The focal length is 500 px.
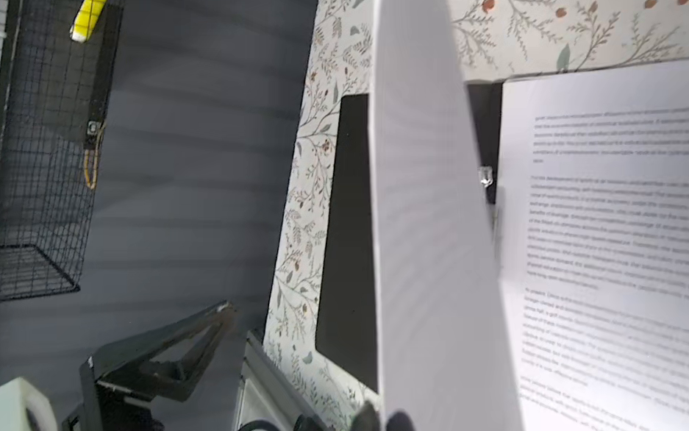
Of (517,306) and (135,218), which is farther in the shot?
(135,218)

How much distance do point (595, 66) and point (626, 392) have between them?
0.212 meters

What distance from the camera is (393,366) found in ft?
0.290

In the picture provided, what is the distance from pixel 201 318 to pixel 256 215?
48.2cm

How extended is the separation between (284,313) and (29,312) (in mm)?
313

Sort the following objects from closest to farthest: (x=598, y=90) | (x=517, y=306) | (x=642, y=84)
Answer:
(x=642, y=84), (x=598, y=90), (x=517, y=306)

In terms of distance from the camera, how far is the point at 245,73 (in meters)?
0.724

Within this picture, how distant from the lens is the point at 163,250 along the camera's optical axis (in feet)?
2.410

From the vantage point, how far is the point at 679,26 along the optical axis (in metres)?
0.296

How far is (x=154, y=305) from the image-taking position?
74.8 centimetres

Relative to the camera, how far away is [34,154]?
611 mm

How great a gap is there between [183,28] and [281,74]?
15.3 cm

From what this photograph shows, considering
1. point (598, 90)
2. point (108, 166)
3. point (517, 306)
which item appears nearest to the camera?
point (598, 90)

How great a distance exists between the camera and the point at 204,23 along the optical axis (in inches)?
26.70

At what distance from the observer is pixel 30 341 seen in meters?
0.677

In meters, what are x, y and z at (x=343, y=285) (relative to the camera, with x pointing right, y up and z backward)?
(0.000, -0.075, -0.612)

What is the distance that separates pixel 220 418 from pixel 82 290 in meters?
0.303

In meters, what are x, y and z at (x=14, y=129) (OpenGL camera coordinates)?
(-0.375, 0.097, -0.594)

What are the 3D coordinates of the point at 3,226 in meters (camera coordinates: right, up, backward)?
(-0.393, -0.008, -0.615)

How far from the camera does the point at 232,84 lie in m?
0.720

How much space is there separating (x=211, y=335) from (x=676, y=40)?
35.0 centimetres

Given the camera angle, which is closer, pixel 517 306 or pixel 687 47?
pixel 687 47

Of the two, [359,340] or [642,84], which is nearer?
[642,84]
